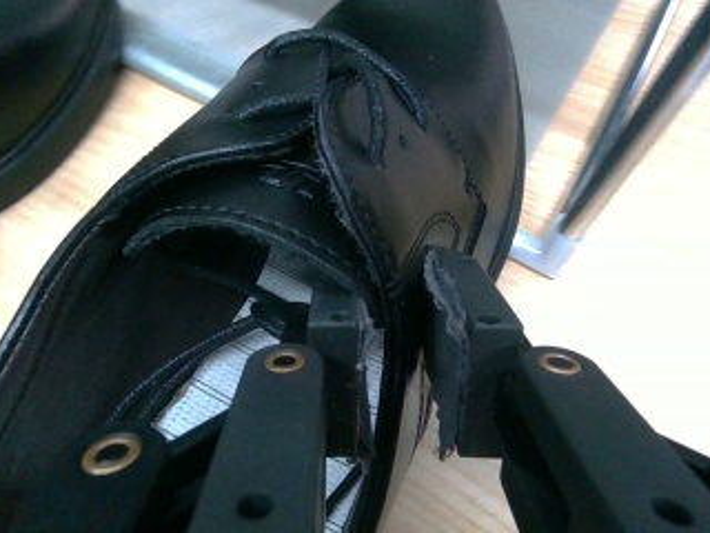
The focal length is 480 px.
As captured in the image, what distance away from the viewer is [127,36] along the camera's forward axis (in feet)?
0.866

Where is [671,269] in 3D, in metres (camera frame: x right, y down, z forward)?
(0.132, 0.001, 0.203)

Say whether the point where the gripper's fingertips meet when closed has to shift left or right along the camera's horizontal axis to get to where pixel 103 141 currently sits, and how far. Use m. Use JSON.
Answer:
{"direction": "left", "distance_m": 0.133}

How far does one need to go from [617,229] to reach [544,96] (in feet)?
0.265

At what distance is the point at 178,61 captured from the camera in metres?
0.256

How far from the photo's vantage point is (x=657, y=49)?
26.6 centimetres

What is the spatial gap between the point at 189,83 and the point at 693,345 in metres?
0.258

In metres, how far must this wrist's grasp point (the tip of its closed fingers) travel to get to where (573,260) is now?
0.124

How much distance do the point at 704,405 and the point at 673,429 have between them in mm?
16

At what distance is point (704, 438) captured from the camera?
170 mm

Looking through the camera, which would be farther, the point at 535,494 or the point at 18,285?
the point at 18,285

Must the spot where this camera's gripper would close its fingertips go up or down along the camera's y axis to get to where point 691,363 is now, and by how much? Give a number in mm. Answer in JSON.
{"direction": "down", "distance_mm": 30}

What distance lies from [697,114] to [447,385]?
0.247 m

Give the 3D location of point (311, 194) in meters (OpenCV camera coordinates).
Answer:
(-0.009, -0.015, 0.098)

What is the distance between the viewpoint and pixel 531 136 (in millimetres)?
233

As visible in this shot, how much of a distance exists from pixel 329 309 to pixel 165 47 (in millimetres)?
239

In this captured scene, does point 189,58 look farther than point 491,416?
Yes

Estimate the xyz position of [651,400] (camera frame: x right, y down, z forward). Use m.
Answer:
(0.107, 0.049, 0.176)

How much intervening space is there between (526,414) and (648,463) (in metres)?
0.016

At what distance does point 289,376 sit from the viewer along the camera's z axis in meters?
0.070

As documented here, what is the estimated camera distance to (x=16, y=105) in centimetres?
21.4

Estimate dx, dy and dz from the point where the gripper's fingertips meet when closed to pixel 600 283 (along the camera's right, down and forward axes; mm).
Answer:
(94, 0, 86)

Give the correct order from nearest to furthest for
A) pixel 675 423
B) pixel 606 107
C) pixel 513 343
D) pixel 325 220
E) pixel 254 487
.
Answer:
pixel 254 487 < pixel 513 343 < pixel 325 220 < pixel 675 423 < pixel 606 107

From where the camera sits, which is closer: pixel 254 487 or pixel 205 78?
pixel 254 487

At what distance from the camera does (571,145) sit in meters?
0.232

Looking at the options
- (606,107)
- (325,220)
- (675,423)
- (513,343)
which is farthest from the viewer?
(606,107)

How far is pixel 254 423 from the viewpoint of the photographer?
60mm
